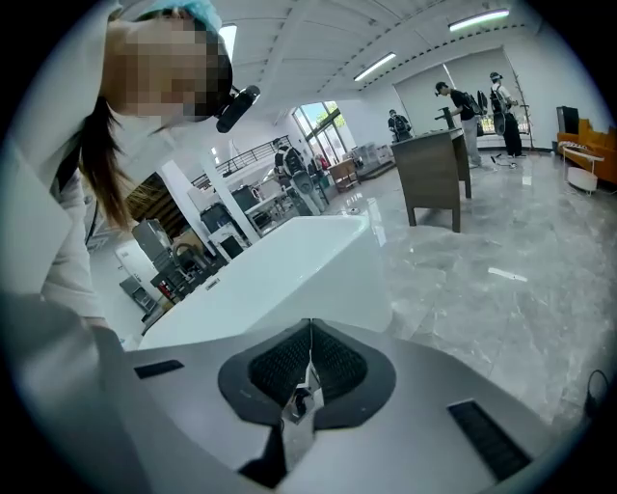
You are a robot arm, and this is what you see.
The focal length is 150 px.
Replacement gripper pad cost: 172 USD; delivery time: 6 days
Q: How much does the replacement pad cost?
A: 172 USD
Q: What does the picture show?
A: A fisheye view over a gripper shows a person with a blurred face leaning in beside a white tub, with other people and furniture farther back in a large bright room.
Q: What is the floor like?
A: The floor is shiny and grey with a marble-like pattern.
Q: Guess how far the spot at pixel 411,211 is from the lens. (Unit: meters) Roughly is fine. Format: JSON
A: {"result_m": 1.2}
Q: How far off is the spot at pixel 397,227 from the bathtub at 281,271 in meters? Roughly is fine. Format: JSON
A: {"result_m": 1.2}
